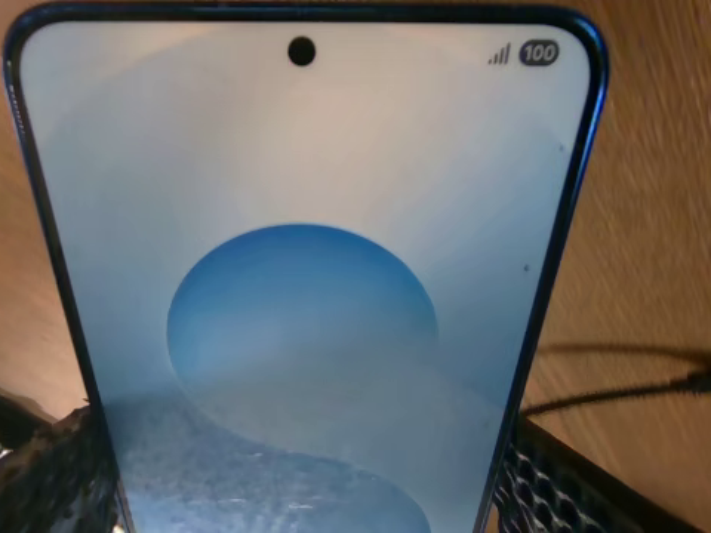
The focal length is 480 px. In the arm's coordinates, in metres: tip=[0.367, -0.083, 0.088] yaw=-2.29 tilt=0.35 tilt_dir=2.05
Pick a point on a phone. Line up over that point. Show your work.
Phone: at (307, 162)
Where the gripper would land: (308, 437)
Error right in the picture ≈ -0.003 m
Error up in the picture ≈ 0.053 m
Picture right, in the arm's axes = (cos(yaw), sin(yaw)) = (cos(-2.29), sin(-2.29)) = (-0.659, -0.752)
Picture up, in the arm's axes = (-sin(yaw), cos(yaw)) = (0.752, -0.659)
Move = error right × picture right + error up × picture up = -0.003 × (-0.659, -0.752) + 0.053 × (0.752, -0.659) = (0.042, -0.033) m
New position = tip + move = (0.367, -0.083) + (0.042, -0.033) = (0.409, -0.116) m
Distance to move = √(0.042² + (-0.033)²) = 0.053 m
Lined up to begin with (within 0.02 m)? 0.053 ≥ 0.02, so no
